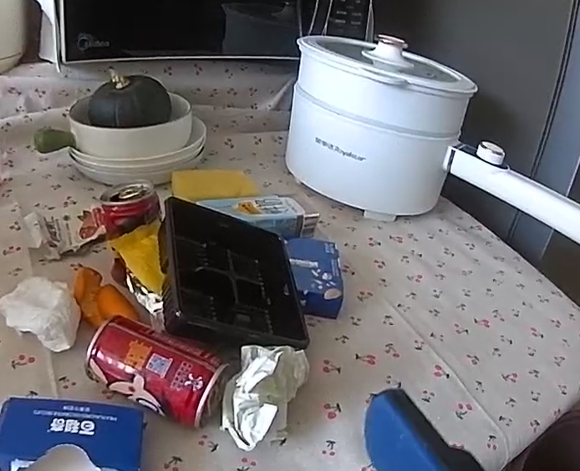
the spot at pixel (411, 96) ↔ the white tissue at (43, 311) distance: 42.5 centimeters
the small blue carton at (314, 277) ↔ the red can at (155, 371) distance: 18.4 centimeters
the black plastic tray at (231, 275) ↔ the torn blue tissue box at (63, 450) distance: 17.8 centimeters
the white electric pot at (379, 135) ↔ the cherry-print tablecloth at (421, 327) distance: 22.0 centimeters
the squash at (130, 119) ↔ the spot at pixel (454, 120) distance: 37.9 centimeters
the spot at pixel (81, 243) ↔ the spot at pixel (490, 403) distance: 39.7 centimeters
